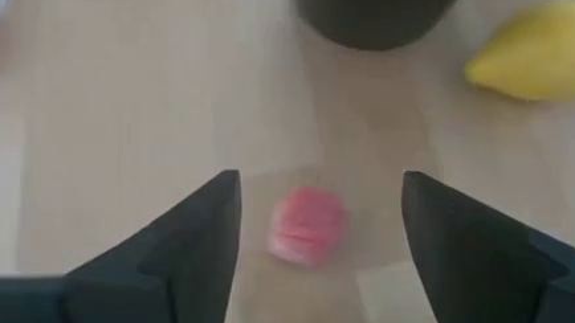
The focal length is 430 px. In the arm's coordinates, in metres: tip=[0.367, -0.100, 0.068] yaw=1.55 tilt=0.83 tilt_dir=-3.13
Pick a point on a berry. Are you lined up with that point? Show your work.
Berry: pixel (309, 225)
Spot straight below the gripper: (307, 253)
Offset right in the picture ≈ 0.001 m
Offset up in the picture ≈ 0.010 m
Picture right, in the arm's axes = (cos(yaw), sin(yaw)) = (cos(1.55), sin(1.55)) = (0.021, 1.000)
Picture up, in the arm's axes = (-sin(yaw), cos(yaw)) = (-1.000, 0.021)
Move = offset right · picture right + offset up · picture up = 0.001 · (0.021, 1.000) + 0.010 · (-1.000, 0.021) = (-0.010, 0.001) m
New position = tip + move = (0.367, -0.100) + (-0.010, 0.001) = (0.357, -0.099) m
Distance to move = √((-0.010)² + 0.001²) = 0.010 m
Lined up (within 0.02 m)? 0.010 < 0.02, so yes
